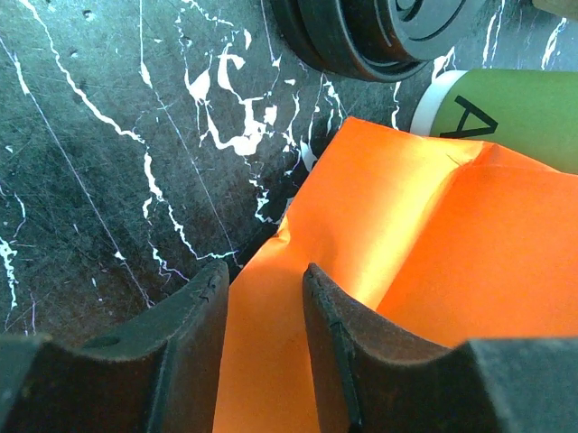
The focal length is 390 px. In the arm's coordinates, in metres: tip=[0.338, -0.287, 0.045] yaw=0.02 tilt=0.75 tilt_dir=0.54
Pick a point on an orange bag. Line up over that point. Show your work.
Orange bag: at (480, 244)
Going straight down, the gripper lands at: (262, 265)
Offset right in the image ~ 0.053 m
Offset up in the image ~ 0.016 m
Image right, in the arm's axes = (cos(yaw), sin(yaw)) = (cos(0.02), sin(0.02)) = (1.000, 0.020)
Image up, in the arm's axes = (-sin(yaw), cos(yaw)) = (-0.020, 1.000)
Move = offset right * image right + offset up * image up = 0.053 * (1.000, 0.020) + 0.016 * (-0.020, 1.000) = (0.053, 0.017) m
New position = tip + move = (0.338, -0.287) + (0.053, 0.017) = (0.391, -0.270) m
Length of the move = sqrt(0.053**2 + 0.017**2) = 0.056 m
Lined up already (within 0.02 m)? 0.056 >= 0.02, so no
